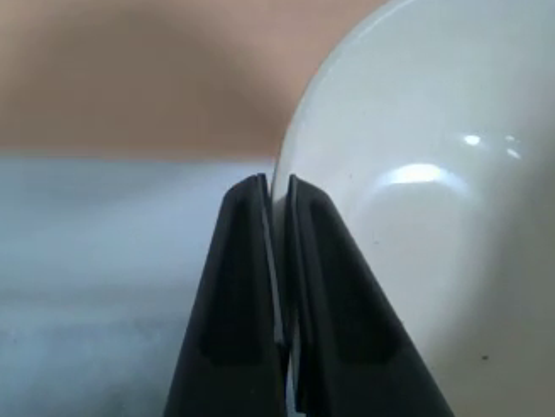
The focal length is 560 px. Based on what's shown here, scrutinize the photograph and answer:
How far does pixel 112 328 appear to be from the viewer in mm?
900

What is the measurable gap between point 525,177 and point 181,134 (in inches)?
4.67

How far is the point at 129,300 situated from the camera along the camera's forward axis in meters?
0.646

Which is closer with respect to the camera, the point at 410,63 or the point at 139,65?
the point at 410,63

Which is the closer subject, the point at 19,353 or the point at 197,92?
the point at 197,92

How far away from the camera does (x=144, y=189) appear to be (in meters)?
0.271

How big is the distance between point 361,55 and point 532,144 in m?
0.069

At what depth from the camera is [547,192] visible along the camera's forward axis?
175mm

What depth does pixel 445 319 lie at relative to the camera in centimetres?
17.5

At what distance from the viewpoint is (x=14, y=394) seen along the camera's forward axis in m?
0.818

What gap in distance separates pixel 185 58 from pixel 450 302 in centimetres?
13.6

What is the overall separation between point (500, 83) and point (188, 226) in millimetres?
239

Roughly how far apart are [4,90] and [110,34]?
4.8cm

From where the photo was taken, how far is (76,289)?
0.531 m

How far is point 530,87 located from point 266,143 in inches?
3.82

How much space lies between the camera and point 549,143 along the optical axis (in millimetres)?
171

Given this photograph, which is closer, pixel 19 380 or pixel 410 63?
pixel 410 63

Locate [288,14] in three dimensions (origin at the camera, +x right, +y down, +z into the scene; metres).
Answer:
(0.004, -0.087, 0.252)

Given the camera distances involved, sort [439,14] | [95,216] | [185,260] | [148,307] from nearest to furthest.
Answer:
[439,14] → [95,216] → [185,260] → [148,307]

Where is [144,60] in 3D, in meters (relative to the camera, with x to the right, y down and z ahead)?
(-0.053, -0.058, 0.214)

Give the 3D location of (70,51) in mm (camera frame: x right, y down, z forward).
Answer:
(-79, -59, 203)

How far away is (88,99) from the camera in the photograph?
19.9cm

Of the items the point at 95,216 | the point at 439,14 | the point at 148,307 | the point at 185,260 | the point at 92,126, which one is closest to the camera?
the point at 439,14
